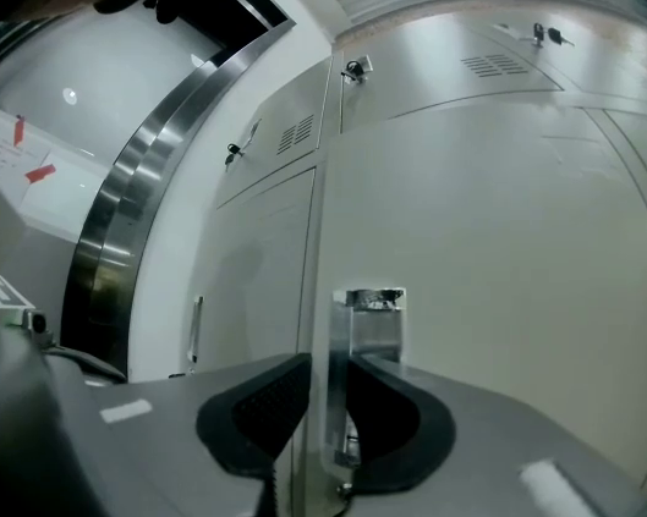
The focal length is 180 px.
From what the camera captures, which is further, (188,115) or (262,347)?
(188,115)

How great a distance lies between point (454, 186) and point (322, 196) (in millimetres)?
118

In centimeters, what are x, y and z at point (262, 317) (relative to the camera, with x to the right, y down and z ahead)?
(-6.2, 5.8, 17.6)

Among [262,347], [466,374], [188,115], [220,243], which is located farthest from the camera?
[188,115]

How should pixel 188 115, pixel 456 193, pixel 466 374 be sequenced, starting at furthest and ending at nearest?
pixel 188 115 → pixel 456 193 → pixel 466 374

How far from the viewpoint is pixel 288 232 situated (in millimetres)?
191

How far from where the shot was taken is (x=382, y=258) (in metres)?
0.129

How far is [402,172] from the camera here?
134 millimetres

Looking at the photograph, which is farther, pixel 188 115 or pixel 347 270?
pixel 188 115

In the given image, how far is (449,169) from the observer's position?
0.112 meters

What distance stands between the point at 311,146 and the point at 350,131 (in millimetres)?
59

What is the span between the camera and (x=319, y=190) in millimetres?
185

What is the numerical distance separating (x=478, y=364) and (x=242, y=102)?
31.38 inches

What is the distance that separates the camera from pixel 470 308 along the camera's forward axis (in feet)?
0.276

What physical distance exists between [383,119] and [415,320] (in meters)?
0.201

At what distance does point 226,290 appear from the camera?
0.230 meters

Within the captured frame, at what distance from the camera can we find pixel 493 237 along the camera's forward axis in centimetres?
8.6

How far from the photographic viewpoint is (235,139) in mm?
461

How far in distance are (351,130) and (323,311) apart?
0.645 feet

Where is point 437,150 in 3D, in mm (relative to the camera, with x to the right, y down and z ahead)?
(90, -88, 122)

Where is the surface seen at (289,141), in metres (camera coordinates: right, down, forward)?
(-0.055, -0.185, 0.264)

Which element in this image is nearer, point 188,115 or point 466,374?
point 466,374

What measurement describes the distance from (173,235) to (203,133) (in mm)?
280
